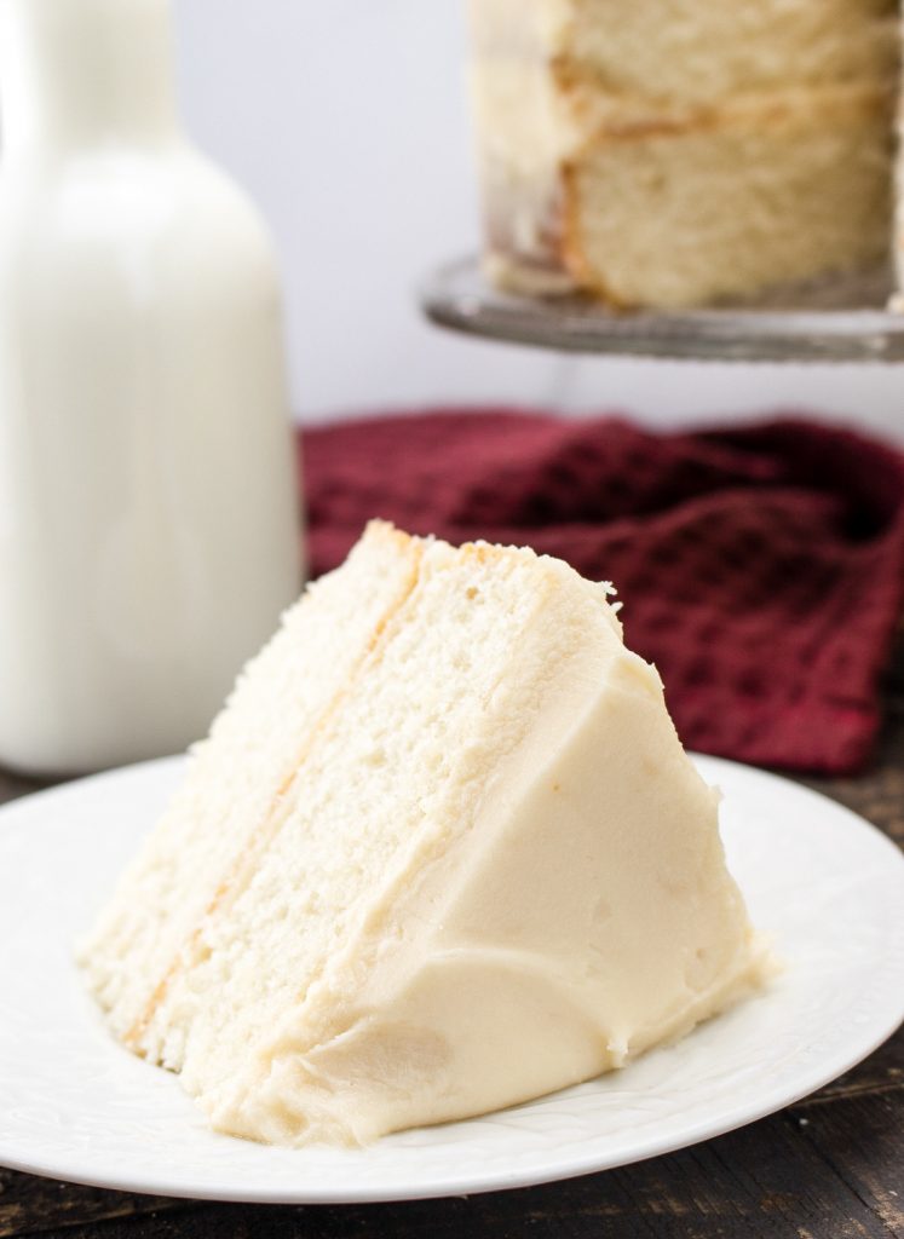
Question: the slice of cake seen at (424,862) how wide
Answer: 9 centimetres.

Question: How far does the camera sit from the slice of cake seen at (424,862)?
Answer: 40 centimetres.

